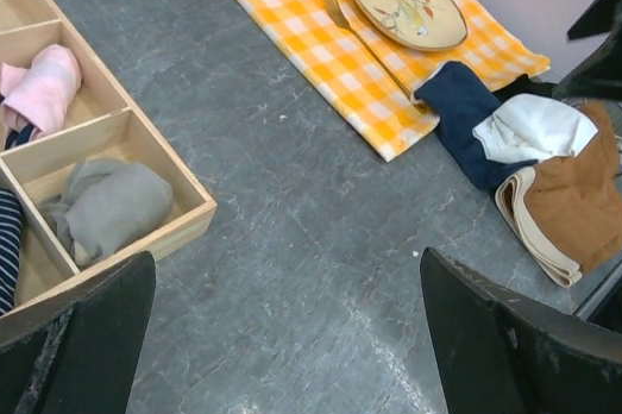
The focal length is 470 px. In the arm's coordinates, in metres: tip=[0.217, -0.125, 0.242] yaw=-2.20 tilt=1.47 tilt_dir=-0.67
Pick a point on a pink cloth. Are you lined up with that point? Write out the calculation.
Pink cloth: pixel (38, 94)
Where the gripper would land if lowered straight down: (184, 400)
Gap right in the picture ≈ -0.148 m
Gap up in the picture ≈ 0.207 m
Picture right, in the arm's axes = (cos(yaw), sin(yaw)) = (cos(-2.20), sin(-2.20)) = (-0.589, -0.808)
Picture up, in the arm's axes = (-sin(yaw), cos(yaw)) = (0.808, -0.589)
Move = gap right × picture right + gap up × picture up = -0.148 × (-0.589, -0.808) + 0.207 × (0.808, -0.589) = (0.254, -0.002) m
Target = tip + move = (0.217, -0.125) + (0.254, -0.002) = (0.471, -0.127) m
Length of the move = √(0.254² + (-0.002)²) = 0.254 m
Lined up (within 0.02 m)? 0.254 ≥ 0.02, so no
